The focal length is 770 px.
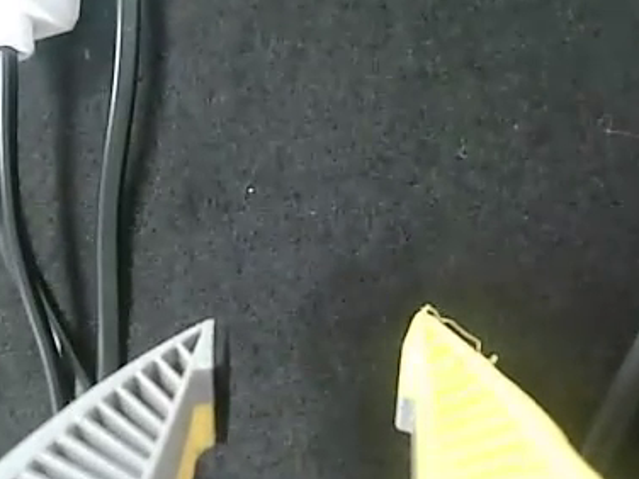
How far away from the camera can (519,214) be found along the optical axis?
14.6 cm

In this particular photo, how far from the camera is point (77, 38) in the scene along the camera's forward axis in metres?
0.175

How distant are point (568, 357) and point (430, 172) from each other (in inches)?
1.63

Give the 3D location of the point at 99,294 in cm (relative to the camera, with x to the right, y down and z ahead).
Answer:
(-4.7, 1.2, 16.2)

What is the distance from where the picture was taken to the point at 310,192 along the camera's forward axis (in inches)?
6.14

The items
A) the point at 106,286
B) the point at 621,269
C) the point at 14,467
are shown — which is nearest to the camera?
the point at 14,467

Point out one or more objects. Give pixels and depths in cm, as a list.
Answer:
- black counter (447, 75): 15.2 cm

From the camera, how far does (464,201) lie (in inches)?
5.83

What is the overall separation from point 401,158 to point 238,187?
0.034 meters

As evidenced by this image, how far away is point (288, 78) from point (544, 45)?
1.98 inches

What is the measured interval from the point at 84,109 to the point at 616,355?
4.73 inches

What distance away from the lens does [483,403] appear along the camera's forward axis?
10.9 centimetres

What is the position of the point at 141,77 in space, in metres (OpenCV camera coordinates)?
(-0.040, -0.036, 0.169)

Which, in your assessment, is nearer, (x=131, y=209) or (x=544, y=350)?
(x=544, y=350)

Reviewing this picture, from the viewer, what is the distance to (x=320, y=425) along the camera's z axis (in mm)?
149

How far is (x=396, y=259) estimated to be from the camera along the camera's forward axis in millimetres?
150

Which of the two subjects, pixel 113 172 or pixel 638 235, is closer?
pixel 638 235

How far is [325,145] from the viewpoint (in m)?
0.156
